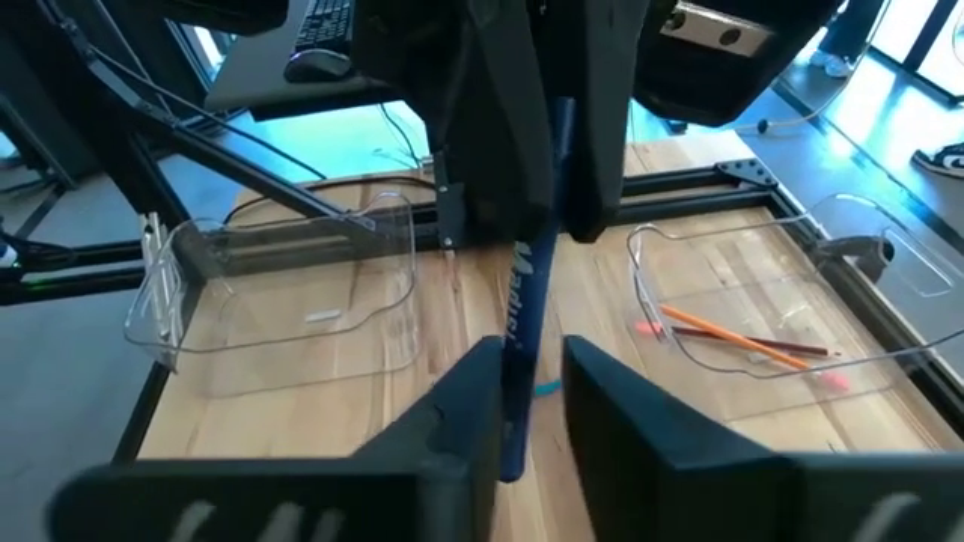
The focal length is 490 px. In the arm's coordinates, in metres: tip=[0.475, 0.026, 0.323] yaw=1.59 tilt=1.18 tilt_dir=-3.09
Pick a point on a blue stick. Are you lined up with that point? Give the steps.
Blue stick: at (518, 347)
Spot straight below the gripper: (538, 354)
Offset right in the picture ≈ -0.004 m
Offset up in the picture ≈ 0.000 m
Picture right, in the arm's axes = (cos(yaw), sin(yaw)) = (cos(1.59), sin(1.59)) = (-0.019, 1.000)
Picture up, in the arm's axes = (-sin(yaw), cos(yaw)) = (-1.000, -0.019)
Move = offset right × picture right + offset up × picture up = -0.004 × (-0.019, 1.000) + 0.000 × (-1.000, -0.019) = (0.000, -0.004) m
Goal = tip + move = (0.475, 0.026) + (0.000, -0.004) = (0.475, 0.022) m
Length of the move = √(0.000² + (-0.004)²) = 0.004 m
Lined up (within 0.02 m)? 0.004 < 0.02, so yes
